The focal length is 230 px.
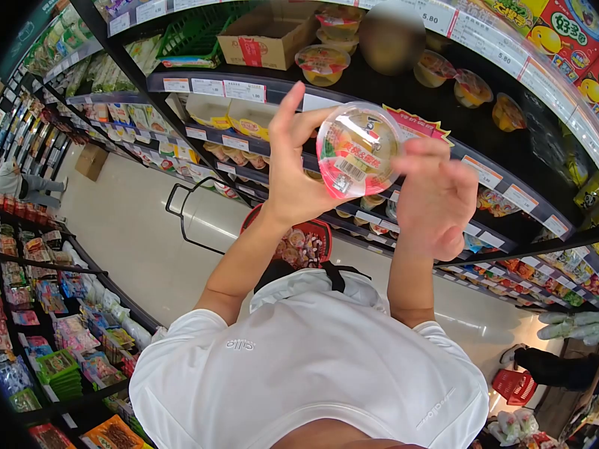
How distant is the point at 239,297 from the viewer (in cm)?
36.3

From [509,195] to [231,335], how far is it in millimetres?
528

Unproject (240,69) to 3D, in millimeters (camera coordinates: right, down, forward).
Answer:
(-127, -320, 387)

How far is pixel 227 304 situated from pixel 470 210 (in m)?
0.35

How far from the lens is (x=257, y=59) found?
1.148ft

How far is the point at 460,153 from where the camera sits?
0.31 metres

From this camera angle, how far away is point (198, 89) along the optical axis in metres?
0.40

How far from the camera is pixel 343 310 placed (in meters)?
0.34

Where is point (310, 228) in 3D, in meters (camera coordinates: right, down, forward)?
(0.062, 0.022, 1.337)

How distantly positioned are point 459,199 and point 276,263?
871 mm

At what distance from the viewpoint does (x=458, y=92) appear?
1.000ft

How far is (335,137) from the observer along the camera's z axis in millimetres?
197

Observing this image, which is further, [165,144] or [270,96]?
[165,144]

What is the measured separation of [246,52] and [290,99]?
0.31m

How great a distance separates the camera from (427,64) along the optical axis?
29.0 cm

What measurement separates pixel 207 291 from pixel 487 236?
0.74 m

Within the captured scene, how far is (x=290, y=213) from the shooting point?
0.24 metres

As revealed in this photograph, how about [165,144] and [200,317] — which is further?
[165,144]

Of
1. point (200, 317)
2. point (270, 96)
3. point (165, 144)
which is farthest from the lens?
point (165, 144)

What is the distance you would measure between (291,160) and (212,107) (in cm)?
60.6

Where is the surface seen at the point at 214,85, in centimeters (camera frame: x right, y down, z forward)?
(-17.8, -28.0, 38.2)

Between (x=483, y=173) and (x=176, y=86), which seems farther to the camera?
(x=176, y=86)

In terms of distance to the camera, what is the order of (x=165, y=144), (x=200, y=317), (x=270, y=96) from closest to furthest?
(x=200, y=317) < (x=270, y=96) < (x=165, y=144)
